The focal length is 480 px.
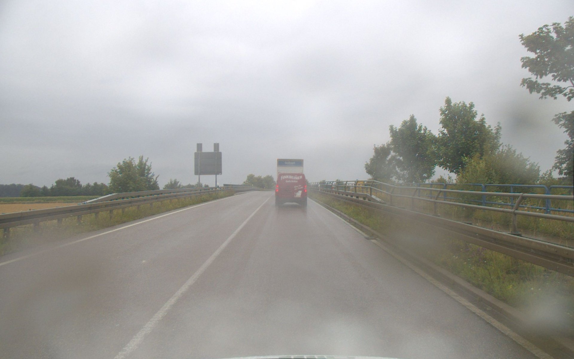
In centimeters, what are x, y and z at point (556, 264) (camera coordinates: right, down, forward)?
(316, 100, 577)

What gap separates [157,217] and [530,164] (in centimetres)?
1662

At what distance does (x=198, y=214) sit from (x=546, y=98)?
13.8m

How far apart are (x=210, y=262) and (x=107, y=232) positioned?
603 centimetres

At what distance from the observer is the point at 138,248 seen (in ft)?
34.3

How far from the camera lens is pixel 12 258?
29.5ft

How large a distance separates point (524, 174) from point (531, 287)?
53.5ft

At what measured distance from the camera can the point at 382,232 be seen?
13.5 meters

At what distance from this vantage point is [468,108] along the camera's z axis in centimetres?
2672

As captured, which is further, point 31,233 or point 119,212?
point 119,212

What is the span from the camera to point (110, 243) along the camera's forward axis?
11138mm

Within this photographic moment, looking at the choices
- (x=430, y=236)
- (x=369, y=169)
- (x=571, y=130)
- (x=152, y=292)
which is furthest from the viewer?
(x=369, y=169)

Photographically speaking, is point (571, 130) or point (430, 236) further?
point (571, 130)

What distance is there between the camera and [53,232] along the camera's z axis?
37.9 ft

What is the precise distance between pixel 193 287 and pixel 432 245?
550cm

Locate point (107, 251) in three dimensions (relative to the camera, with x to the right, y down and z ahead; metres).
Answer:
(-3.81, 1.47, 9.99)

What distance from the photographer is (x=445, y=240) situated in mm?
10140

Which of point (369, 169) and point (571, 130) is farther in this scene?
point (369, 169)

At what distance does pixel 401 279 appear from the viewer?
7374 mm

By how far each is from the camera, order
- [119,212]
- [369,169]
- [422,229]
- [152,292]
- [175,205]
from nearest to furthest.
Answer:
[152,292] < [422,229] < [119,212] < [175,205] < [369,169]

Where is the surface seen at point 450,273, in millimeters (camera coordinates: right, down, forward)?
(2491, 1449, 7566)

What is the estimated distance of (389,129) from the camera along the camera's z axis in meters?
39.3

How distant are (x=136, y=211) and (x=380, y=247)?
41.1ft
